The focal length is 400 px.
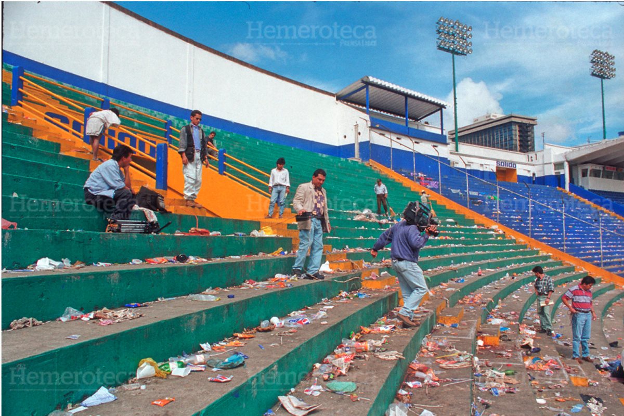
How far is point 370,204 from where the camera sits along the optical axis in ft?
45.3

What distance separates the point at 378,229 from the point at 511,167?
86.4 ft

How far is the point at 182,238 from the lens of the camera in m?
4.54

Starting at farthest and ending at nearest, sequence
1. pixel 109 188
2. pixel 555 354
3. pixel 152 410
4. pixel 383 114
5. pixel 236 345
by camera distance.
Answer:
1. pixel 383 114
2. pixel 555 354
3. pixel 109 188
4. pixel 236 345
5. pixel 152 410

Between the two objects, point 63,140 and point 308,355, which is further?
point 63,140

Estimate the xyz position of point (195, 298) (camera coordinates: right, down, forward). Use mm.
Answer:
(-1014, 792, 3529)

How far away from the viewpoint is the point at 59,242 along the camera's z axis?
3.24m

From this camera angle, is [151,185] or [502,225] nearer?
[151,185]

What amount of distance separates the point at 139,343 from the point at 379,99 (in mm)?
26475

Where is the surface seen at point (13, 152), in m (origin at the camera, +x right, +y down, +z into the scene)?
(-3.67, -0.69, 4.97)

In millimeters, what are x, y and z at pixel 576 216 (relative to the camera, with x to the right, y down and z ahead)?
(14244, 434, 21781)

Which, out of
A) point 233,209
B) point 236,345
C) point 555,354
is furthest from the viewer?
point 233,209

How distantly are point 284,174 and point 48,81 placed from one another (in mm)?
5530

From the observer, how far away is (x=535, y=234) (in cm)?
1661

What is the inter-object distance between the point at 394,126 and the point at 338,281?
70.1 ft

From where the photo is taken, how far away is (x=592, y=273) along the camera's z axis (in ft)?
48.8

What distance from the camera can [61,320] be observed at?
2605 mm

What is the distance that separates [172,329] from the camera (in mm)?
2693

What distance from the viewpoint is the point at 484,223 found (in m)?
16.8

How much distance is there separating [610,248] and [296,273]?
57.8 feet

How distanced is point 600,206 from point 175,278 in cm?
3126

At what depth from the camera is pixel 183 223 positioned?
5.42 metres

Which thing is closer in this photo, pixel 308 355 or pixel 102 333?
pixel 102 333
